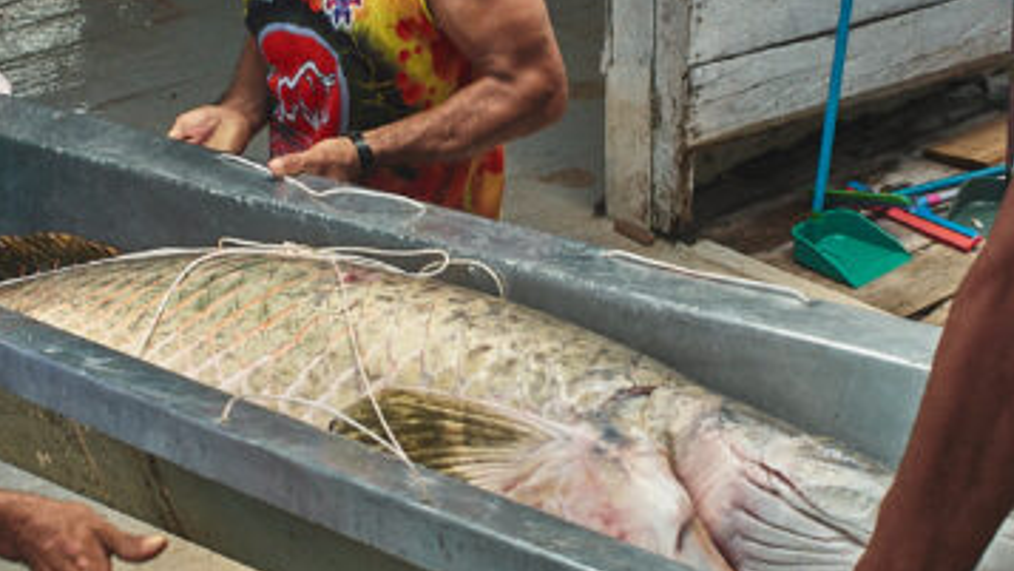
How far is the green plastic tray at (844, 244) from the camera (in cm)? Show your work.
Endpoints: (797, 223), (895, 271)
True span ~ 27.7 cm
Apparent span = sqrt((895 - 797)**2 + (271 - 223)**2) = 109 px
Focal length ~ 1970 px
Distance = focal length * true span / apparent span = 1970 * 27.7 / 109 = 500.6 cm
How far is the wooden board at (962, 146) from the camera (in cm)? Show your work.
Endpoints: (923, 153), (1012, 133)
True span ~ 26.5 cm
Apparent span = sqrt((1012 - 923)**2 + (153 - 133)**2) = 91 px
Distance = focal length * true span / apparent span = 1970 * 26.5 / 91 = 573.7 cm
